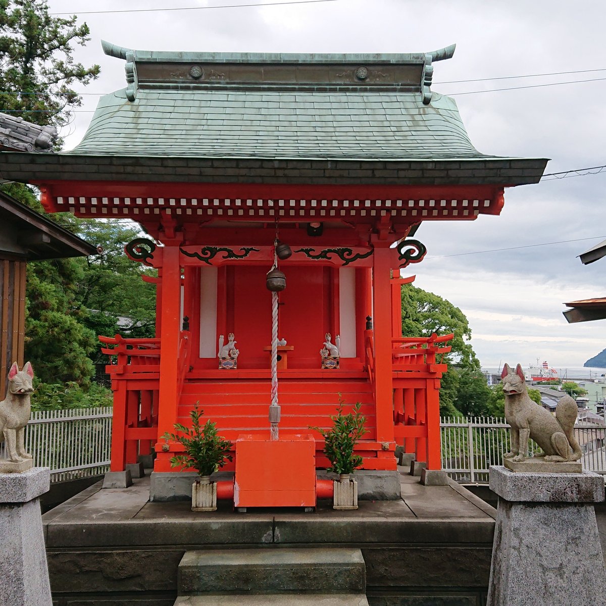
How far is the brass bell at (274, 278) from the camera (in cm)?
658.6
